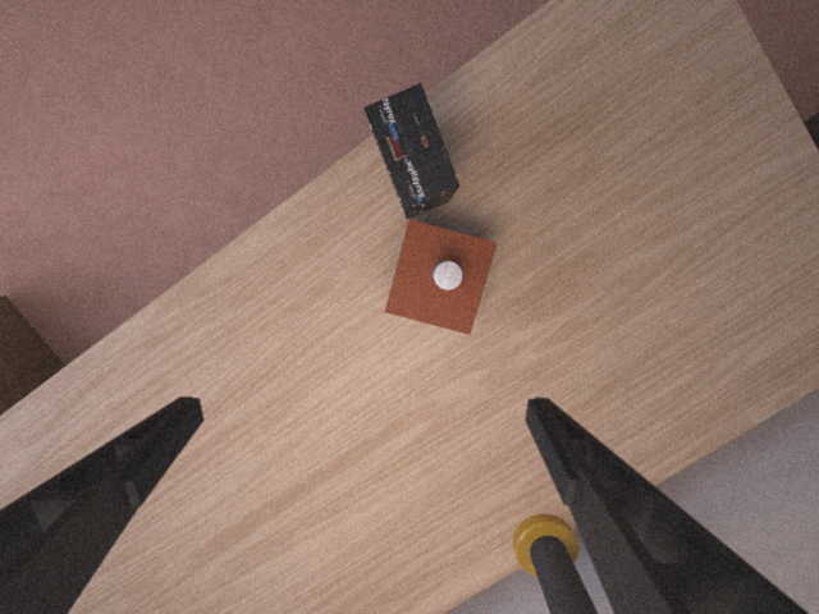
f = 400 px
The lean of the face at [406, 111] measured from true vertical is 90°.
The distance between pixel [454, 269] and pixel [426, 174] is 9.9 cm.
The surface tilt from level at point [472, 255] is 0°.
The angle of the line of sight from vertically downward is 8°.
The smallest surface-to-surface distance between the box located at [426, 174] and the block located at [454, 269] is 0.5 cm.
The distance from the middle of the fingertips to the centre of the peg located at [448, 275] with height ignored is 5.2 cm.
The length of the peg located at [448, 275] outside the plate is 4.2 cm.
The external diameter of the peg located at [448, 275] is 2.9 cm.
